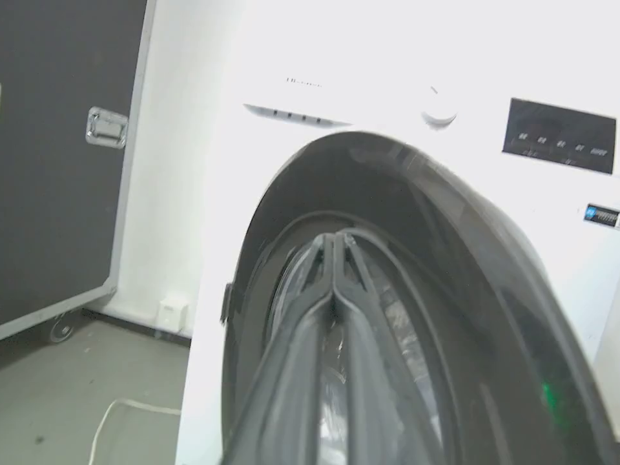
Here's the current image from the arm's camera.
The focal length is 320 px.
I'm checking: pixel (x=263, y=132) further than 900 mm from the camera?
no
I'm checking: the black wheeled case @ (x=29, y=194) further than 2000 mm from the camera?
no
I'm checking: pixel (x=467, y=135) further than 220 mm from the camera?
yes
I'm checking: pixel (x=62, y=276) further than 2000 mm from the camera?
no
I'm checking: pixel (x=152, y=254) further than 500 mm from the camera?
yes
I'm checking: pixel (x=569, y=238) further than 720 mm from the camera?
no
